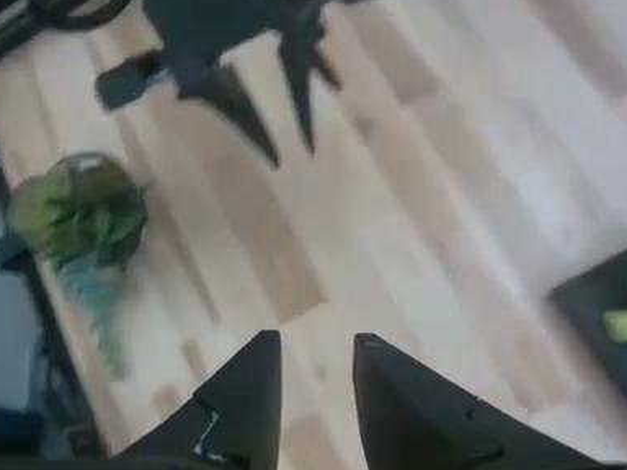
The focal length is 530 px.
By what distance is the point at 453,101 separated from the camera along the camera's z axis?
1.514 feet

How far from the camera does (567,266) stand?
41.5 centimetres

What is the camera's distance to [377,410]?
8.8 cm

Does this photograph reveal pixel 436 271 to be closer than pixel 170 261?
Yes

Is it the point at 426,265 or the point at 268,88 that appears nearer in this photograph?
the point at 426,265

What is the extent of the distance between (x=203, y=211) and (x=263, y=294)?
9.6 cm

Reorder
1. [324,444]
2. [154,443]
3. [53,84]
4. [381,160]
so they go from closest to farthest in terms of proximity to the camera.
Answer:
[154,443] < [324,444] < [381,160] < [53,84]

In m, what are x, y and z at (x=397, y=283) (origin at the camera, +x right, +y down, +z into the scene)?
(0.066, 0.039, 0.432)

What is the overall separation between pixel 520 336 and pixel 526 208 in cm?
10.1

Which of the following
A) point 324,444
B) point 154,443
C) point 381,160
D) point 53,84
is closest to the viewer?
point 154,443

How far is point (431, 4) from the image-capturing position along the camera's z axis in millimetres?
486

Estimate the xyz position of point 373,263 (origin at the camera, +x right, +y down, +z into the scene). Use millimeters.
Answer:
(47, 24, 438)

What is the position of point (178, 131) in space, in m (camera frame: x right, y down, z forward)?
(-0.128, -0.098, 0.496)

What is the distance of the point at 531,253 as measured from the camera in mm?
422

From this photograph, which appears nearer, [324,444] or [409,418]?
[409,418]

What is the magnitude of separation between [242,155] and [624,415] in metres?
0.359

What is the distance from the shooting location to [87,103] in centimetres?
52.2

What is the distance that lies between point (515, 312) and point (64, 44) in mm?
506

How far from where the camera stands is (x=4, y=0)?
554mm

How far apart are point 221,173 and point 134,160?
90mm

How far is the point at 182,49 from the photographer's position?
0.986 feet

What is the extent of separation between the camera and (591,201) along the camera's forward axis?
0.424 metres
